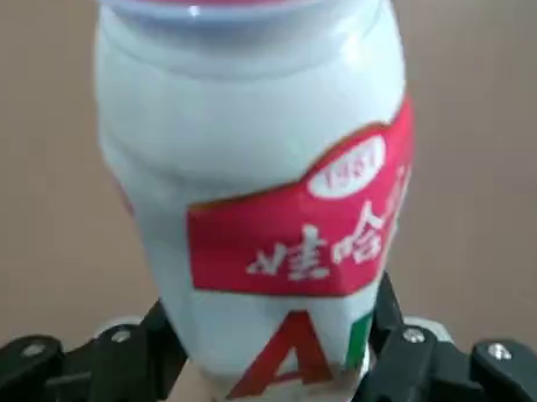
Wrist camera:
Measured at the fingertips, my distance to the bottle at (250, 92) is 4.6 in.
